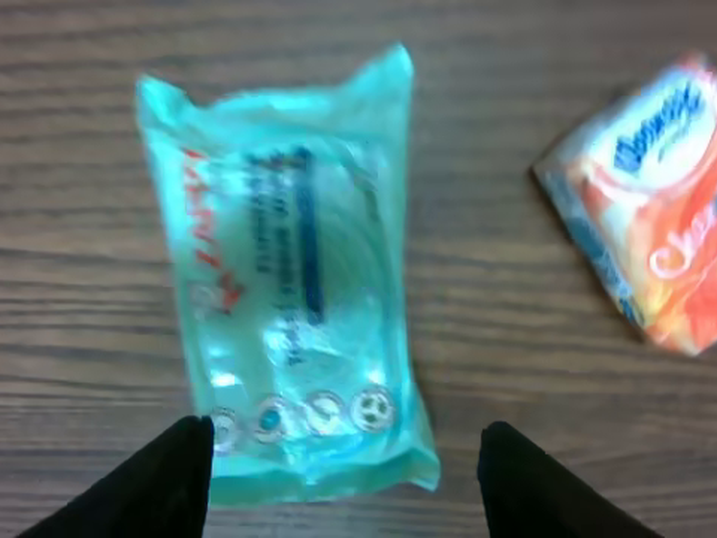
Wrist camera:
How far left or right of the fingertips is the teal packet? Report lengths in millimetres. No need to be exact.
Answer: Left: 15 mm
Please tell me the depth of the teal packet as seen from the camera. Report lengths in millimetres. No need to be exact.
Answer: 135 mm
